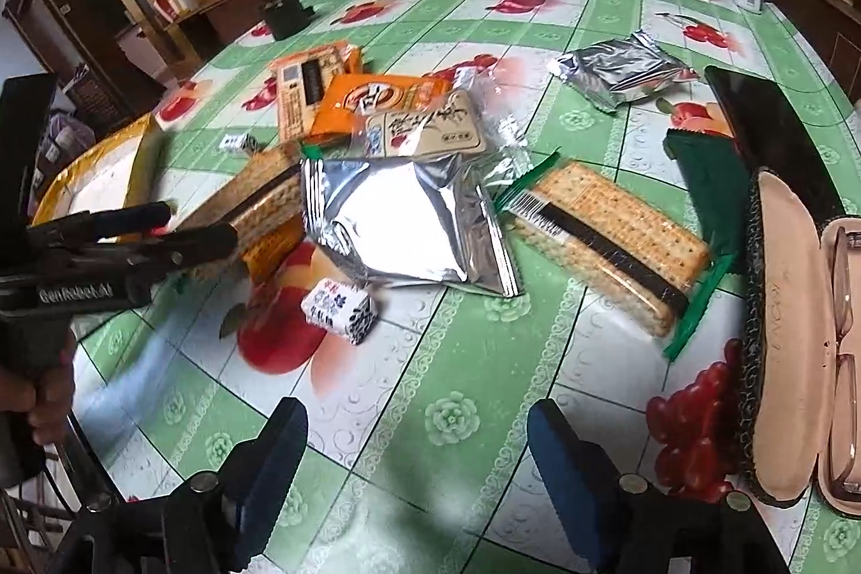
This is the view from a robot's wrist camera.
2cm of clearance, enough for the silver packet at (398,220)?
no

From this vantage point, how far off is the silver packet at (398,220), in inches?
Roughly 6.8in.

